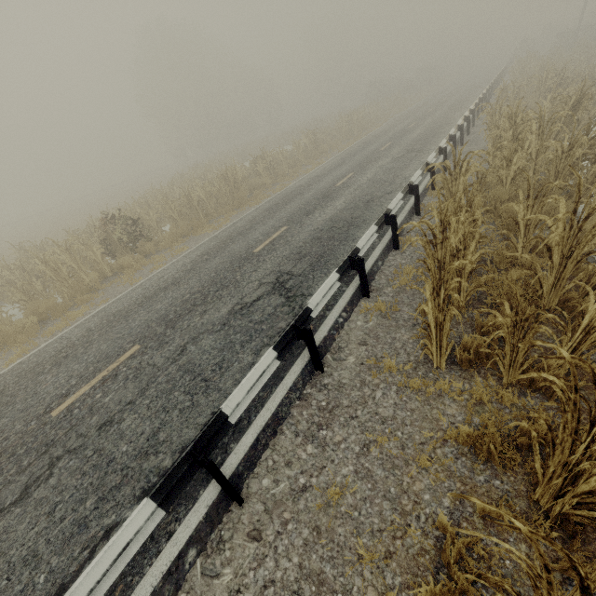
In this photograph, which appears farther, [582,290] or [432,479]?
[582,290]

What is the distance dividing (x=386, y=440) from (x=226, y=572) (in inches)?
81.5

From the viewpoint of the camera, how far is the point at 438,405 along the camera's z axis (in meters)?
3.70

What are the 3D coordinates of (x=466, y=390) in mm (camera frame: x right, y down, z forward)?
(2125, 1171, 3768)

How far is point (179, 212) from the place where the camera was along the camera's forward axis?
14.5m

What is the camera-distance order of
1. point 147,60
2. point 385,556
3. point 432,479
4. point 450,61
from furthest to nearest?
point 450,61 > point 147,60 > point 432,479 > point 385,556

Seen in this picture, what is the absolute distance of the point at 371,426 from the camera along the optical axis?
371cm

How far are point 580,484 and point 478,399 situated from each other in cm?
143

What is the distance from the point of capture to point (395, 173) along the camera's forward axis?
11938mm

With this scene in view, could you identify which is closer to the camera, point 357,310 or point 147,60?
point 357,310

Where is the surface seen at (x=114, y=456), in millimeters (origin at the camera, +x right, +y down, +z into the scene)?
(-2522, 2177, 4086)

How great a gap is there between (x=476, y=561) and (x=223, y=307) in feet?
18.2

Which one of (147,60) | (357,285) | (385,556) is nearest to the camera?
(385,556)

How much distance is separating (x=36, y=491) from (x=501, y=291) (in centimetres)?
701

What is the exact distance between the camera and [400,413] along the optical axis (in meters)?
3.76

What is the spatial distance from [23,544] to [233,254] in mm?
7221

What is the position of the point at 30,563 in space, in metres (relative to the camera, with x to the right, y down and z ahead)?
(-2.89, 2.87, 3.22)

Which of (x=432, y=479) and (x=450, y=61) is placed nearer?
(x=432, y=479)

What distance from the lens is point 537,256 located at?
5.45 m

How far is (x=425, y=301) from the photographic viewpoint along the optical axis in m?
5.40

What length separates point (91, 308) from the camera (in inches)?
373
